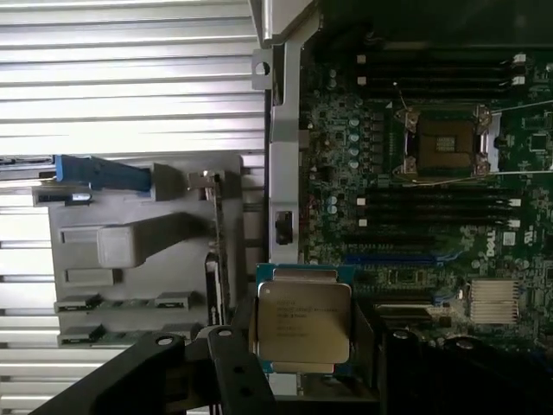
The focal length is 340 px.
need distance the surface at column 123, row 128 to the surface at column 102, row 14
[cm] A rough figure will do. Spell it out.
twelve centimetres
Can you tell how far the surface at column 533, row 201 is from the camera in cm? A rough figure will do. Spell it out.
thirty-four centimetres
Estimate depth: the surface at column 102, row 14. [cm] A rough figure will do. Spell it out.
thirty-six centimetres
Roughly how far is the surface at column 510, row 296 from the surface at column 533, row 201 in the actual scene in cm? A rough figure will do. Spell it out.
ten centimetres
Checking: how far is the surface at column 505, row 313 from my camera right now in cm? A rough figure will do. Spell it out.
thirty-five centimetres
